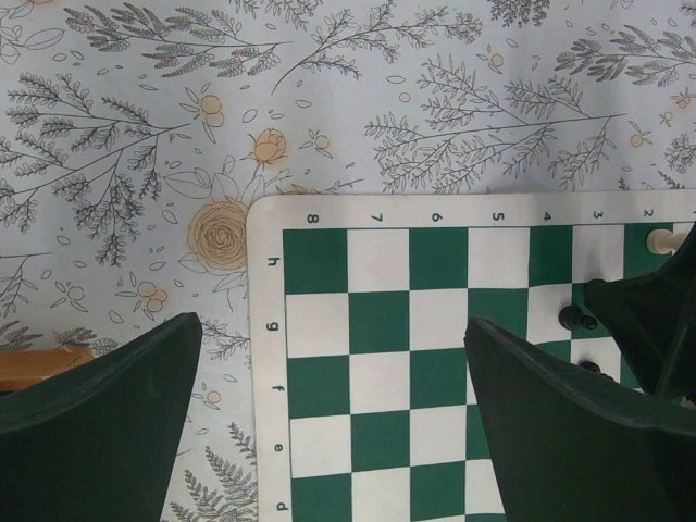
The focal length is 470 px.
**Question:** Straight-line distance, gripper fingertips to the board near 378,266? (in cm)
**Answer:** approx. 13.0 cm

